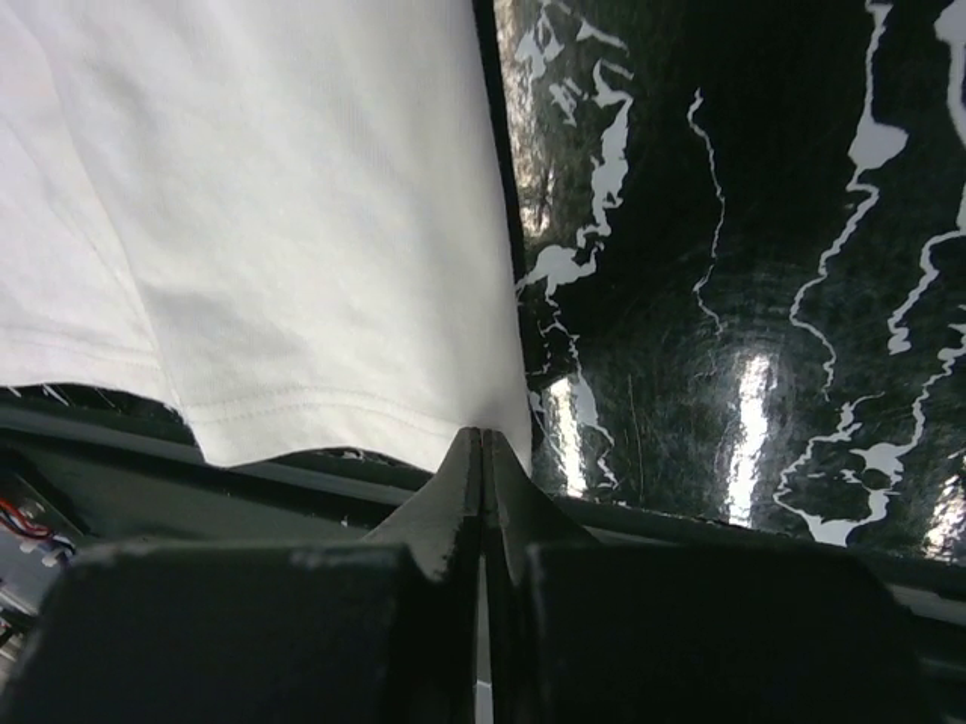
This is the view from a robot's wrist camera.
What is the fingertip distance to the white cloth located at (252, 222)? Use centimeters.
roughly 7.6 centimeters
